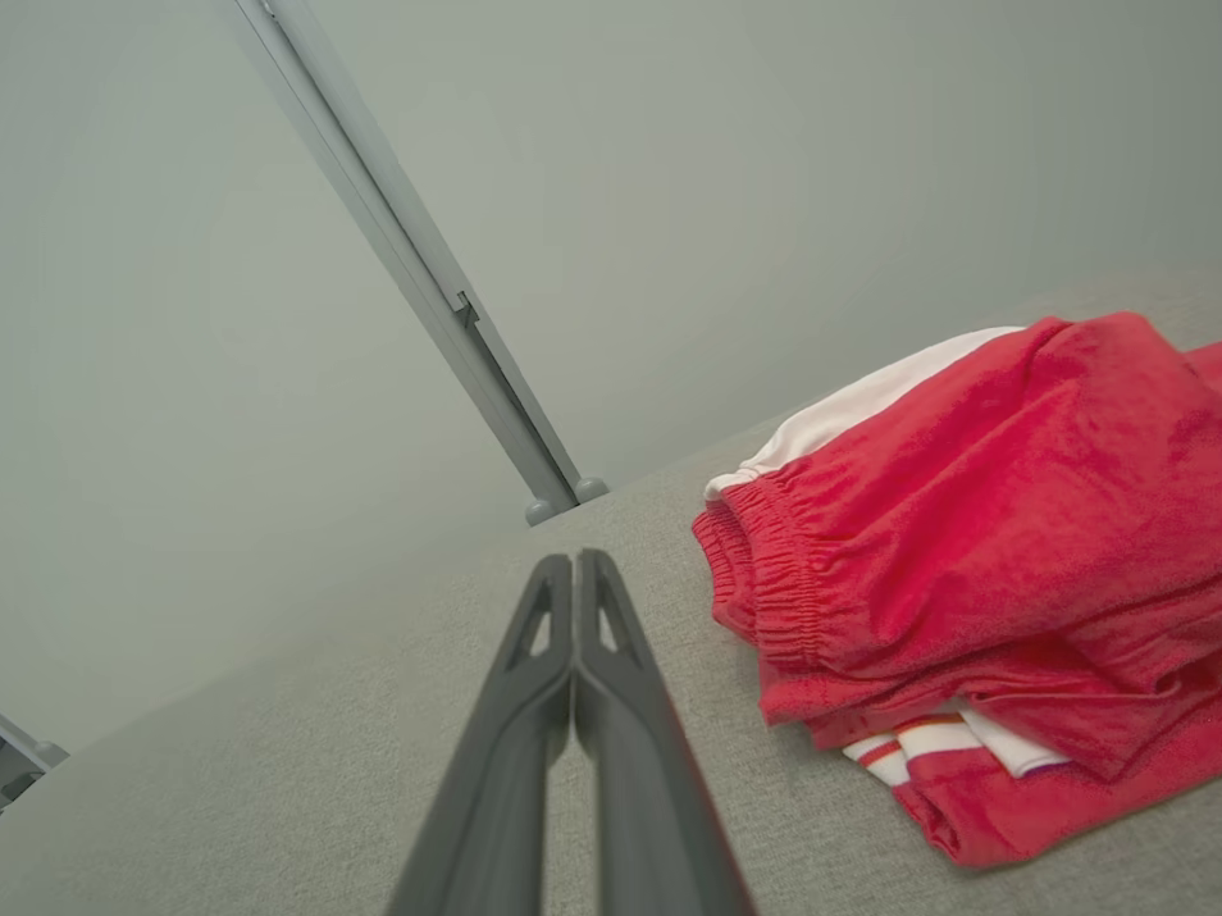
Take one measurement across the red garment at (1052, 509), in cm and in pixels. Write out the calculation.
Real size ~ 12.5 cm
Endpoints: (967, 356), (1171, 722)
Size in pixels = sqrt((1171 - 967)**2 + (722 - 356)**2) = 419 px
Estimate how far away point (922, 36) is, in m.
0.563
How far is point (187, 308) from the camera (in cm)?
69.5
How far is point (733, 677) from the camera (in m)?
0.249
